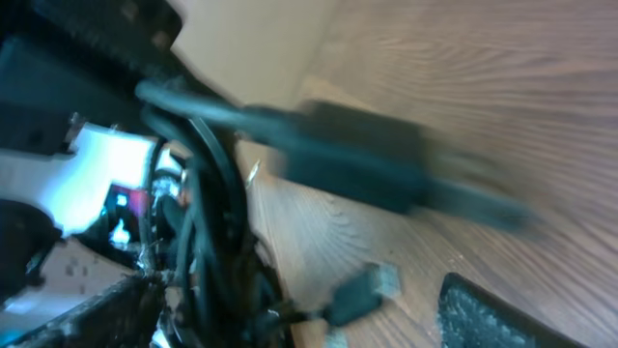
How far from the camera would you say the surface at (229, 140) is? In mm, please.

111 millimeters

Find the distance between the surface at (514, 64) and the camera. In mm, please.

328 millimeters

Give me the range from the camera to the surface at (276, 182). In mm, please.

789 millimeters

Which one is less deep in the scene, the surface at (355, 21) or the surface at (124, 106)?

The surface at (124, 106)

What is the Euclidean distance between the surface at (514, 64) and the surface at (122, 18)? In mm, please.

365 millimeters

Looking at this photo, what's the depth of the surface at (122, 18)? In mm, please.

106 millimeters

